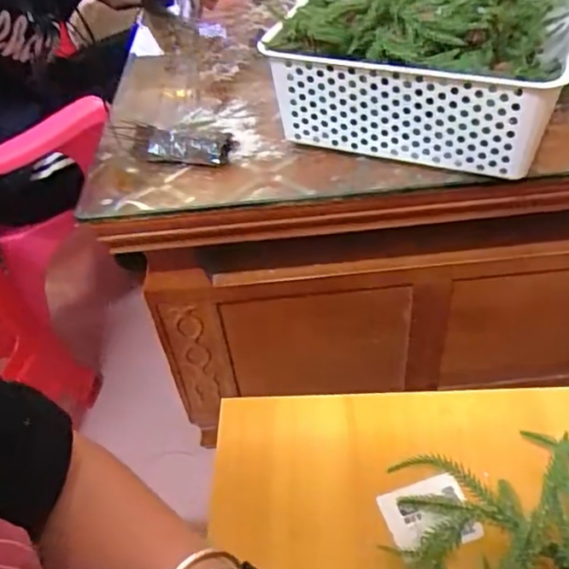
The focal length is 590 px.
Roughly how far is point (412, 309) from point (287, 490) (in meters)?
0.423

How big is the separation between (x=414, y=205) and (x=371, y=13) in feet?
0.671

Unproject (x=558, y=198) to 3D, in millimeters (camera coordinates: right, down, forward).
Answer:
(303, -95, 653)

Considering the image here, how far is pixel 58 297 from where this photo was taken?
1.493 metres

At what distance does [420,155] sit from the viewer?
63.0cm

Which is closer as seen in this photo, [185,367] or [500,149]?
[500,149]

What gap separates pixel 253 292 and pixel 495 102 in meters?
0.368

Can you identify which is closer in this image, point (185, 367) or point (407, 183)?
point (407, 183)

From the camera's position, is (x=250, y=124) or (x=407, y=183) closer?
(x=407, y=183)

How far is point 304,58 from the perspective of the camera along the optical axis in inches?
23.46

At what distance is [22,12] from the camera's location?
0.904m

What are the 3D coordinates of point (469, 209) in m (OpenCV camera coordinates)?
(0.203, -0.082, 0.649)

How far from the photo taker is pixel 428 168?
0.638m

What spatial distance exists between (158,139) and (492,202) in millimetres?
387

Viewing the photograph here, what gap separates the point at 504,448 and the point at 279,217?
32.9 centimetres

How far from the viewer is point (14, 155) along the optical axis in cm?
89.0

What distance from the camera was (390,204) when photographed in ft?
2.097

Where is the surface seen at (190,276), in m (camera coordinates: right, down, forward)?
(-0.120, -0.010, 0.751)

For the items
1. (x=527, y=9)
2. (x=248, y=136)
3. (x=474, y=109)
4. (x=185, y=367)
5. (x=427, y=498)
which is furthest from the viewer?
(x=185, y=367)

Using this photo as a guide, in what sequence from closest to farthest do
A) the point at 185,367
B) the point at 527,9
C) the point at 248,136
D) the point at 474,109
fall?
the point at 474,109, the point at 527,9, the point at 248,136, the point at 185,367

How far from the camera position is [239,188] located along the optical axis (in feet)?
2.146

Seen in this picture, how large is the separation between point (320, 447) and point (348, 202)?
0.282 meters

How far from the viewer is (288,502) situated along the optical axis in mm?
433
